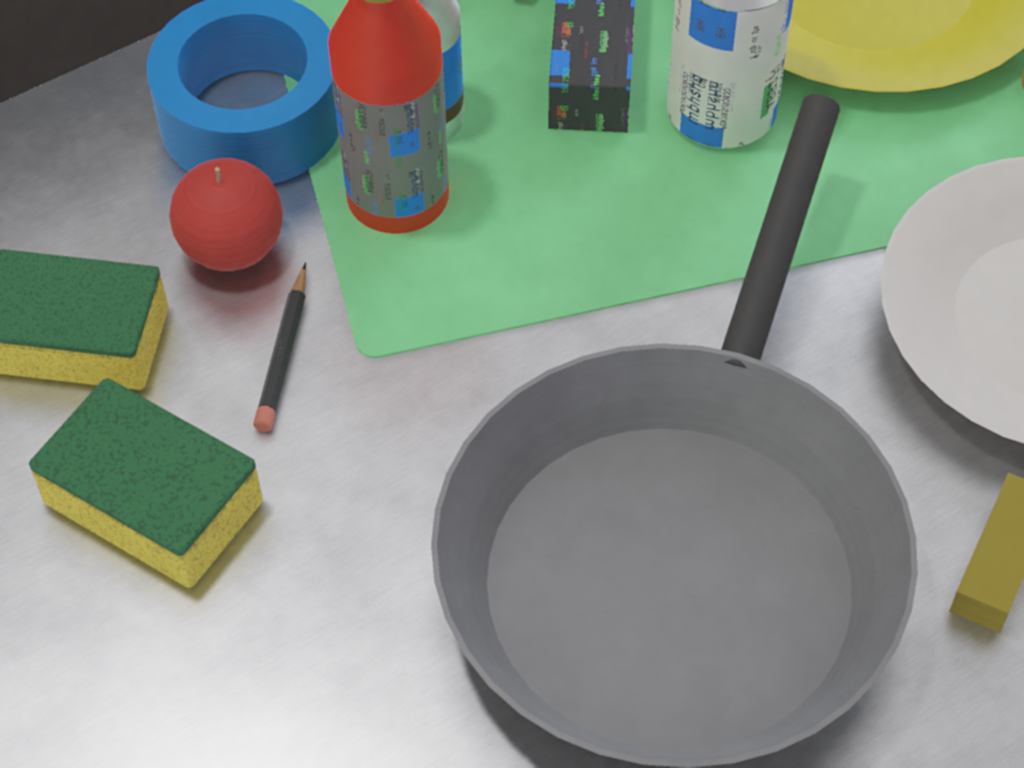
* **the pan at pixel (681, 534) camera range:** 41.1 in
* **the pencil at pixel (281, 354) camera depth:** 43.5 in
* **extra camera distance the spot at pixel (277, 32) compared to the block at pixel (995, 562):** 7.4 in
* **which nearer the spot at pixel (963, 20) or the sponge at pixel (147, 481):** the sponge at pixel (147, 481)
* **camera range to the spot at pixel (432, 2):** 43.9 in
